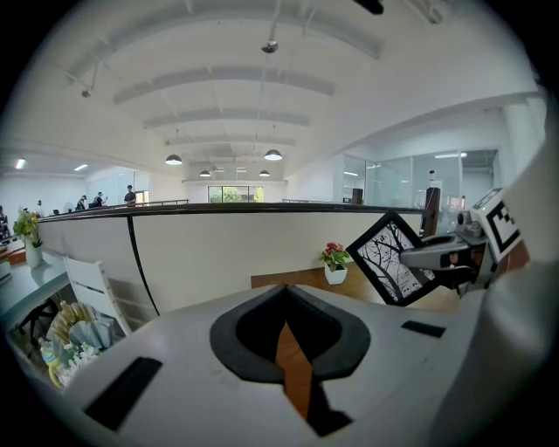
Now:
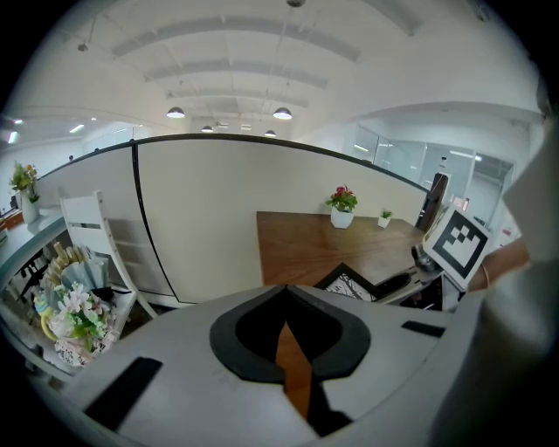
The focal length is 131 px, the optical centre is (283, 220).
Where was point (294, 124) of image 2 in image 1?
[286, 162]
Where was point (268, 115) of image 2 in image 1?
[260, 157]
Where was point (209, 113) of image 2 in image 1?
[205, 158]
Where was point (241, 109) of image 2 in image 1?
[235, 153]
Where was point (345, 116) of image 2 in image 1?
[331, 149]
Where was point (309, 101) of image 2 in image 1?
[296, 139]
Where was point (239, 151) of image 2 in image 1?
[228, 222]
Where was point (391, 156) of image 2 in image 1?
[381, 176]
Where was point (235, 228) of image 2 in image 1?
[233, 291]
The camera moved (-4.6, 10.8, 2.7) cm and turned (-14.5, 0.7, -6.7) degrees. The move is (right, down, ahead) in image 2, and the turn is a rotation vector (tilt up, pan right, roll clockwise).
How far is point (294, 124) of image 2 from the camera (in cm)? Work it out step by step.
Same point in image 1: (286, 162)
Lens distortion: too large to triangulate
Depth ≈ 419.5 cm
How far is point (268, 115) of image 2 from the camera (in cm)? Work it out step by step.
Same point in image 1: (260, 157)
Lens distortion: too large to triangulate
Depth ≈ 426.5 cm
